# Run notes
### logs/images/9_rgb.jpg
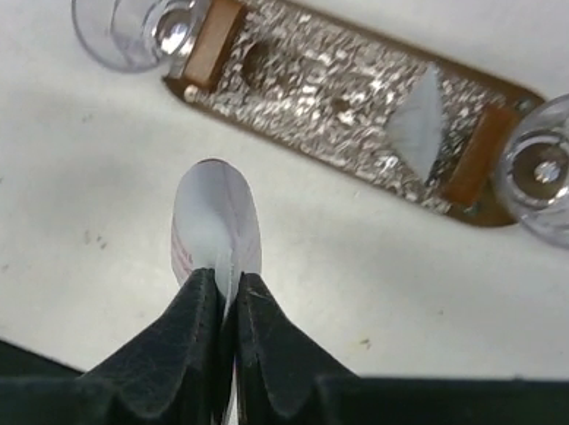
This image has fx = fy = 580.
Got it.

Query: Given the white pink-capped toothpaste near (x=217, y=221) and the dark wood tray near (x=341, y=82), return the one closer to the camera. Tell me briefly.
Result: Going with the white pink-capped toothpaste.
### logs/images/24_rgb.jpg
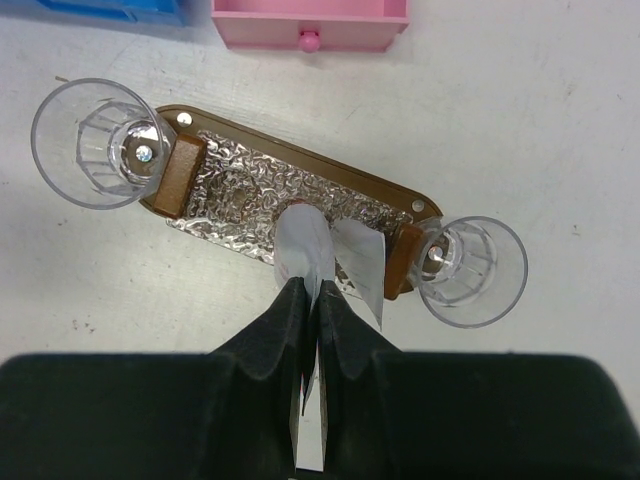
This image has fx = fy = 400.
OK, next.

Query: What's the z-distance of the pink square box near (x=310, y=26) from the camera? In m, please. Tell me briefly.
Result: Depth: 0.307 metres.
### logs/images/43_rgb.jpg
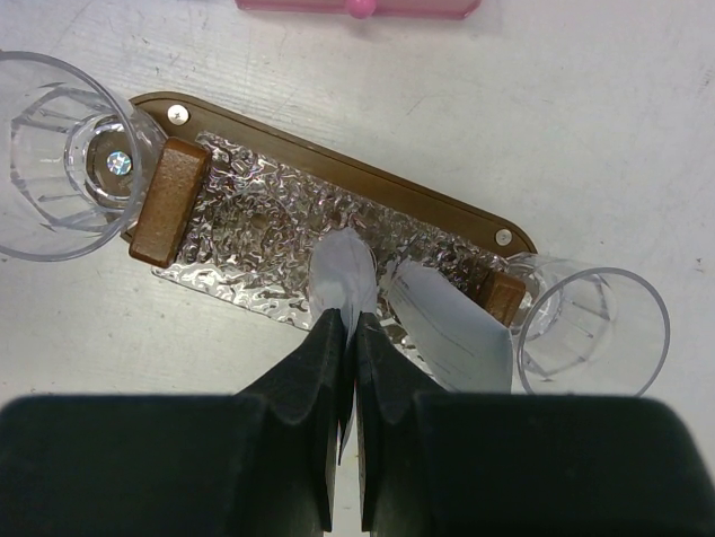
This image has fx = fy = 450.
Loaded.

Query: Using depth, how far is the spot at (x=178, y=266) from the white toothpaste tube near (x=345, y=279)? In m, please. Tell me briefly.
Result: Somewhere around 0.105 metres.
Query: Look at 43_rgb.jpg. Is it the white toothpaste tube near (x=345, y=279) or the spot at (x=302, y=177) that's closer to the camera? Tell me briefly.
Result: Closer: the white toothpaste tube near (x=345, y=279)
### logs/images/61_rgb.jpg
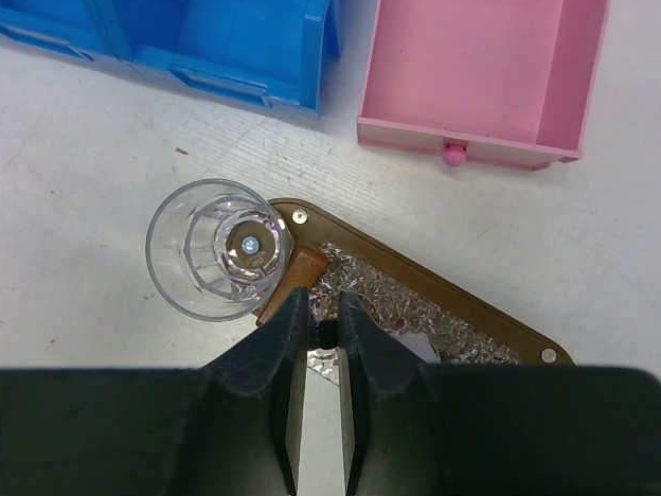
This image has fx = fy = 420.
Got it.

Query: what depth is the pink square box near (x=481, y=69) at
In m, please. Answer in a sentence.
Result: That's 0.337 metres.
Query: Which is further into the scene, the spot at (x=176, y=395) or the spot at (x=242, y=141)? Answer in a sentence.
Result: I think the spot at (x=242, y=141).
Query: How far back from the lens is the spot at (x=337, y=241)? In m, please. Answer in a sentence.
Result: It's roughly 0.328 metres from the lens.
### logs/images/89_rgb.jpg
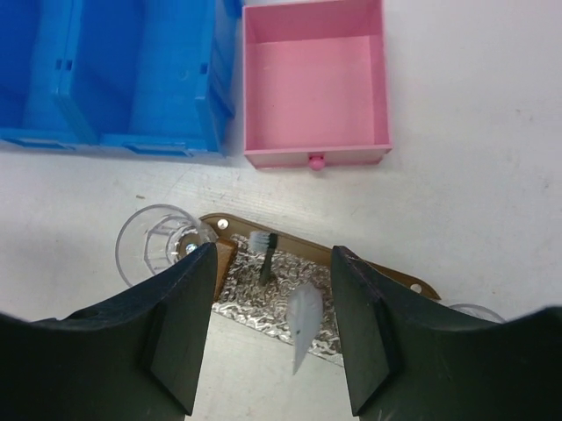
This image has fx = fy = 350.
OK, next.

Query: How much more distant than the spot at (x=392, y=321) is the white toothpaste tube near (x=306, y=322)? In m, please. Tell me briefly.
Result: About 0.150 metres.
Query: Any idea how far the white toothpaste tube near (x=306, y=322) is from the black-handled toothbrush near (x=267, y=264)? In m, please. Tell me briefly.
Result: Estimated: 0.069 metres.
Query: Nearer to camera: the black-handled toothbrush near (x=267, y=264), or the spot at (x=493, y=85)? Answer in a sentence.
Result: It looks like the black-handled toothbrush near (x=267, y=264) is nearer.
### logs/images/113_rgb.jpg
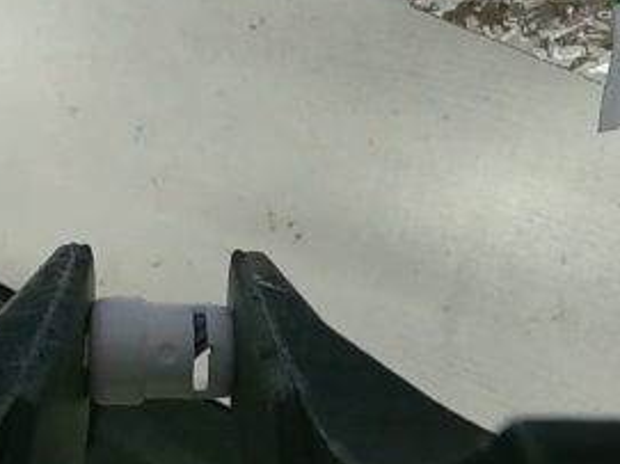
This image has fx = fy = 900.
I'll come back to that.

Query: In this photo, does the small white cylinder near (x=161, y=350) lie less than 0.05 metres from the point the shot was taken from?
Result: no
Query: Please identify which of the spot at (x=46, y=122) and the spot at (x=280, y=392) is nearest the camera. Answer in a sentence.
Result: The spot at (x=280, y=392) is closer to the camera.
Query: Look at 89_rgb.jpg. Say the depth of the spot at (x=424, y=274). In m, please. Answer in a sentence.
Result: It's roughly 0.393 metres from the lens.
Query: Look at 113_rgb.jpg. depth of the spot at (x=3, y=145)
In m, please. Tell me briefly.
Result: Roughly 0.568 metres from the viewpoint.
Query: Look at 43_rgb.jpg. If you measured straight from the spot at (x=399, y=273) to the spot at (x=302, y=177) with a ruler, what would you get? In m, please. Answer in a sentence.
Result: I'd say 0.068 metres.
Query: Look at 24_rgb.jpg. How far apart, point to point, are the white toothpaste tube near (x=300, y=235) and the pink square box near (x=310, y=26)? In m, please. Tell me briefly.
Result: ~0.210 metres
